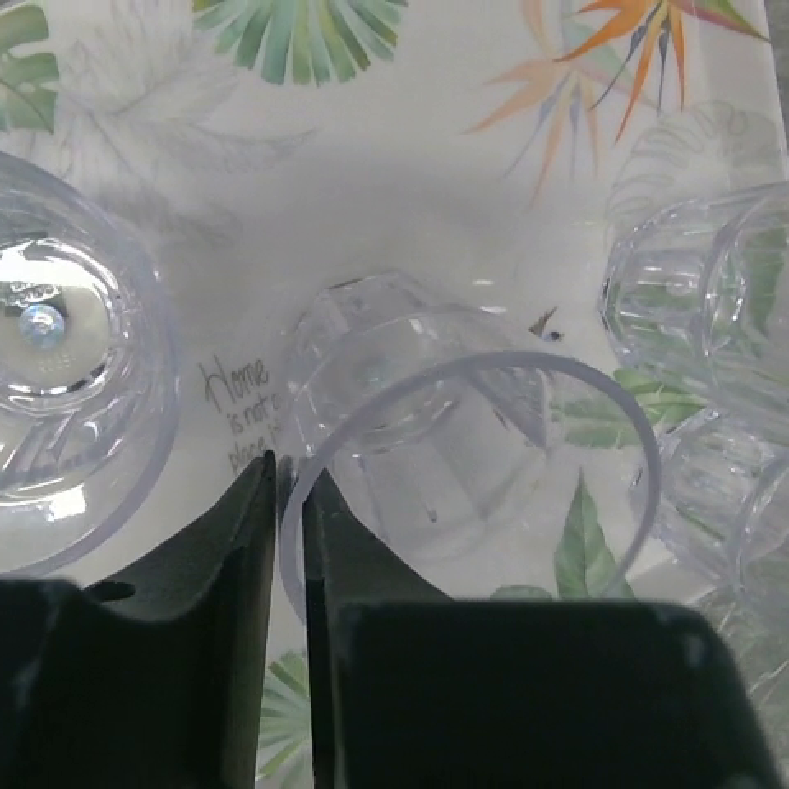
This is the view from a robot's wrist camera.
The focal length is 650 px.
What is the Euclidean distance from the gripper fingertips to the leaf-print tray at pixel column 295, row 147, in cm? Just the number.
11.3
